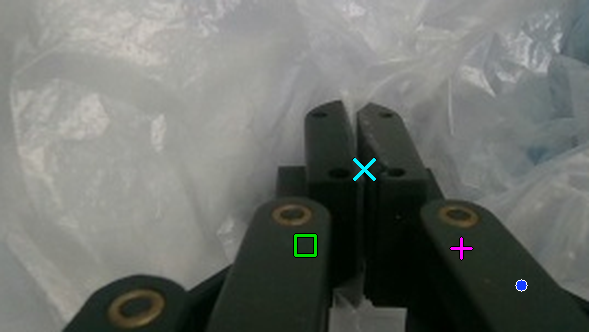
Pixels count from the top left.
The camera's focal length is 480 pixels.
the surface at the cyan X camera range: 93 millimeters.
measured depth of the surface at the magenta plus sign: 66 millimeters.
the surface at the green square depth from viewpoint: 68 millimeters.
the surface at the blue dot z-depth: 60 millimeters.
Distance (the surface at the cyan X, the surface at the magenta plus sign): 30 millimeters.
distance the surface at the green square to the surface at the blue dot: 29 millimeters.
